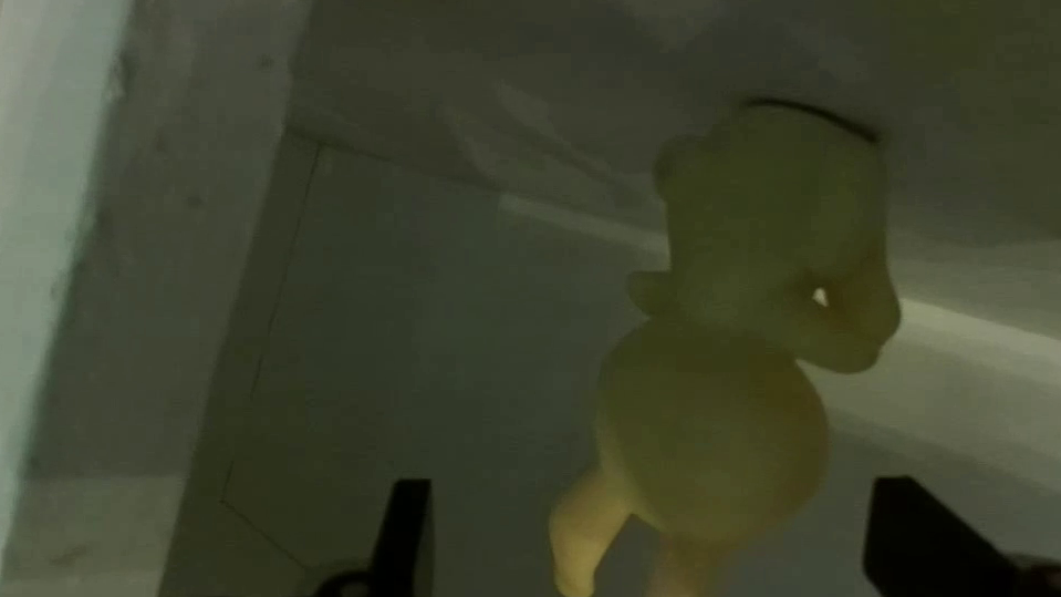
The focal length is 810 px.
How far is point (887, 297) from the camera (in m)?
0.170
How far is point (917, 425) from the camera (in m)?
0.403
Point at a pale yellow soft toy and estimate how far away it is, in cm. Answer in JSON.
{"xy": [708, 423], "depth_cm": 16.9}
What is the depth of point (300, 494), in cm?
64.6
